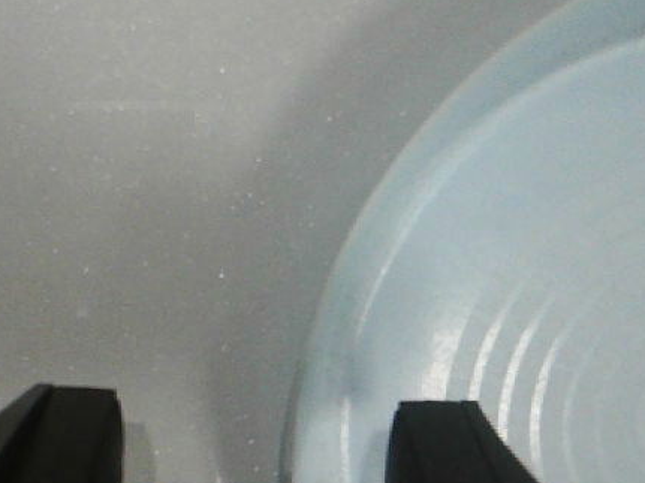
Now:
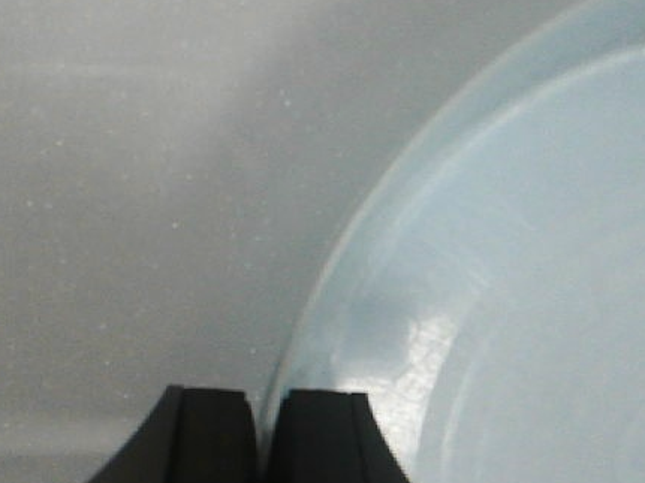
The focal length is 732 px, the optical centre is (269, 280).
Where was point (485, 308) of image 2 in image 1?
[511, 264]
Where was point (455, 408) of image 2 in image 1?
[485, 359]
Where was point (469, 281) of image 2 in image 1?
[494, 238]
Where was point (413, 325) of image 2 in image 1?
[443, 280]
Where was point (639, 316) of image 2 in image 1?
out of view
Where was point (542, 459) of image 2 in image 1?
[571, 407]
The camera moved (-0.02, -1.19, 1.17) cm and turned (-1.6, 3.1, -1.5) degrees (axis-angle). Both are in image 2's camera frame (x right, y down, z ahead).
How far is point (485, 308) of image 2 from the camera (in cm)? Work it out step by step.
Same point in image 1: (511, 264)
Lens distortion: small
With the camera's turn undone = (511, 264) rotated by (1.6, -3.1, 1.5) degrees = (469, 250)
Parallax in y = 250 - 308 = -58 px
Pixels from centre = 250 - 280 = -30 px
Depth = (focal length · move down - pixels from centre · move ahead) / parallax = (732 · (-1.19) - (-30) · 1.17) / (-58) = (-871.08 - (-35.1)) / (-58) = -835.98 / (-58) = 14.4 cm
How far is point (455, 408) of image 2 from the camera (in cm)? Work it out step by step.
Same point in image 1: (485, 359)
Lens distortion: small
With the camera's turn undone = (485, 359) rotated by (1.6, -3.1, 1.5) degrees = (440, 342)
Parallax in y = 342 - 408 = -66 px
Pixels from centre = 342 - 280 = 62 px
Depth = (focal length · move down - pixels from centre · move ahead) / parallax = (732 · (-1.19) - 62 · 1.17) / (-66) = (-871.08 - 72.54) / (-66) = -943.62 / (-66) = 14.3 cm
